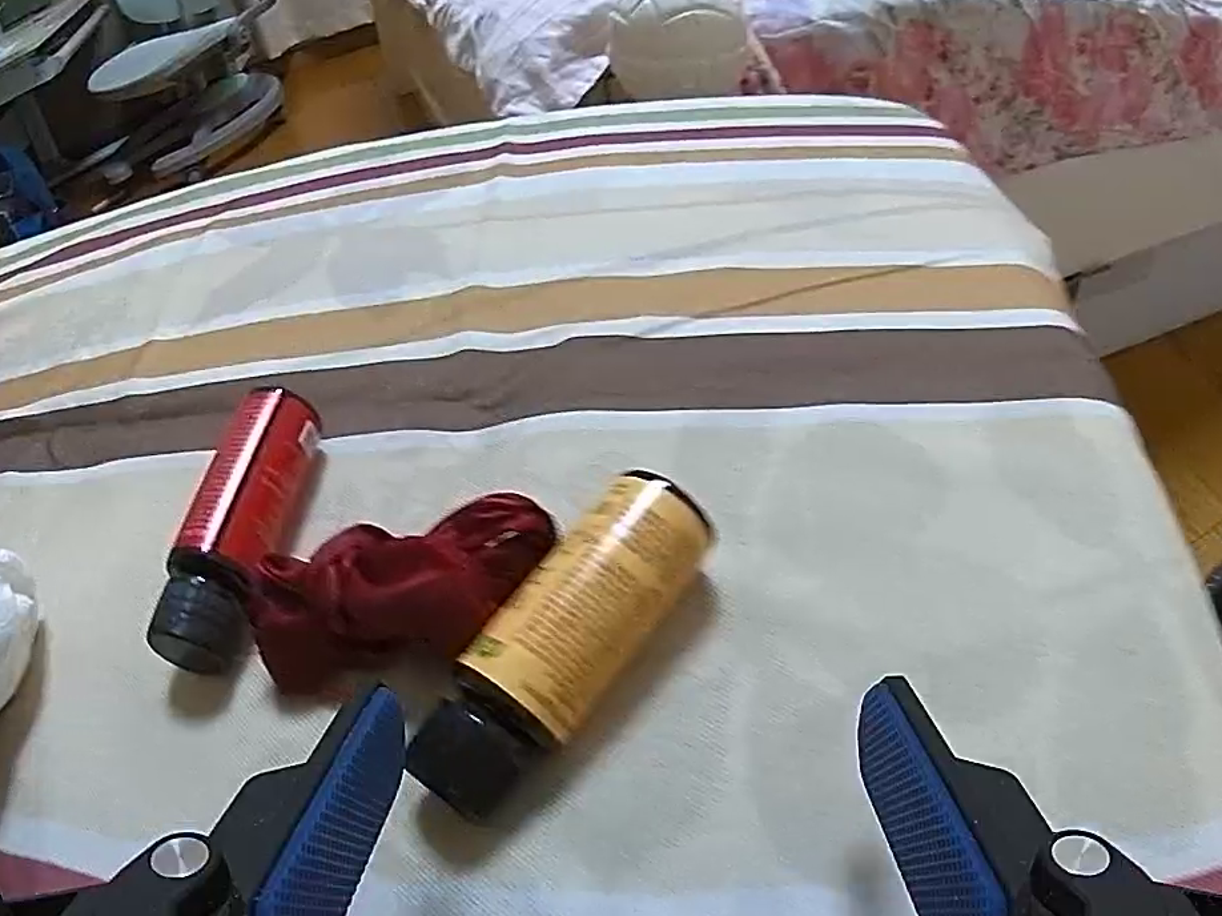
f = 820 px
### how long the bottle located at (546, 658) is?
Around 7.0 centimetres long.

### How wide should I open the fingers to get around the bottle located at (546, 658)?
Somewhere near 2.3 centimetres.

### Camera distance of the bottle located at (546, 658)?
Around 13.5 centimetres.

